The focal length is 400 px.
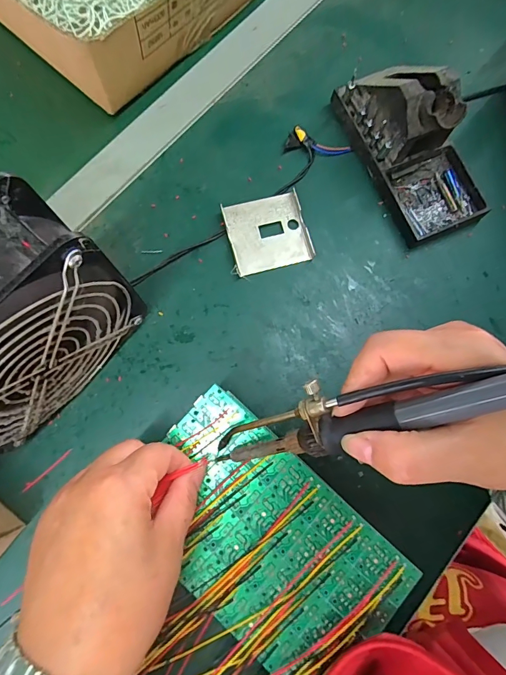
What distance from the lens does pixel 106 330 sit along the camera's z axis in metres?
0.279

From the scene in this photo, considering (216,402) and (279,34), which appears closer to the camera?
(216,402)

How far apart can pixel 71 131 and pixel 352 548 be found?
42.6 centimetres

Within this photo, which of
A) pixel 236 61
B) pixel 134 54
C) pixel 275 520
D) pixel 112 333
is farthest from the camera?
pixel 236 61

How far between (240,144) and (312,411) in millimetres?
280

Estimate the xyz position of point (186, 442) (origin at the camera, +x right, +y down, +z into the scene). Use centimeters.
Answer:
(-4.3, 6.8, 25.7)

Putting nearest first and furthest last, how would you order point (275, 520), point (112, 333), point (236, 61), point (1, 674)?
point (1, 674), point (275, 520), point (112, 333), point (236, 61)

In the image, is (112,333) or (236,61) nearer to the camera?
(112,333)

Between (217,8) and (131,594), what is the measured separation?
1.572 feet

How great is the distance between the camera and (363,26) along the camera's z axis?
40.8 centimetres

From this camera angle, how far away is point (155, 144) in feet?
1.208

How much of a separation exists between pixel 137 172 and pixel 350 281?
0.218m

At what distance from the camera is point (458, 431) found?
17.1 centimetres

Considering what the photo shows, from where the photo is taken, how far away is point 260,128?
0.374m

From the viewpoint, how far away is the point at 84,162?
36.9 centimetres

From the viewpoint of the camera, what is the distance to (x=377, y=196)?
1.195 ft

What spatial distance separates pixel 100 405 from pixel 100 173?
0.690 ft

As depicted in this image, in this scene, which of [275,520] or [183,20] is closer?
[275,520]

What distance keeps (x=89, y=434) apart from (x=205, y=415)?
11.2 cm

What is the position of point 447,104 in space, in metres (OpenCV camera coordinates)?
(0.154, -0.184, 0.313)

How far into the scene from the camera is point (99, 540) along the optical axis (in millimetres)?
170

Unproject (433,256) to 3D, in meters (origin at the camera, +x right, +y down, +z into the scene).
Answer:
(0.162, -0.072, 0.354)

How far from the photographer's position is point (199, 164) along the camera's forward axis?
362 millimetres
